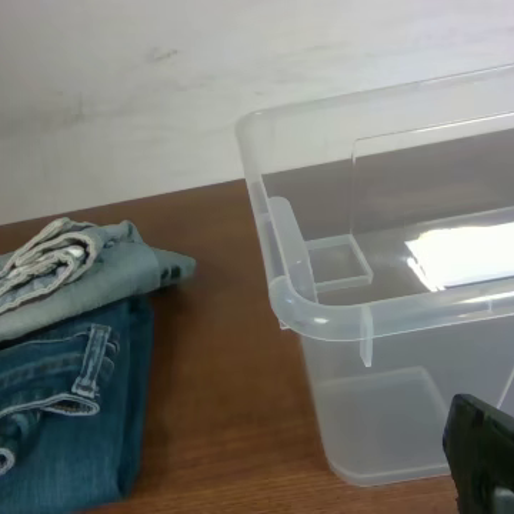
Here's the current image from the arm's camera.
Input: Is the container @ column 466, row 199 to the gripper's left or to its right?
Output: Right for the container.
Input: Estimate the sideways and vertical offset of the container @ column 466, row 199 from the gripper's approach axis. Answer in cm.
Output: Go 23.2 cm to the right and 7.1 cm down.
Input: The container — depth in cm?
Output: The container sits about 44.0 cm away.
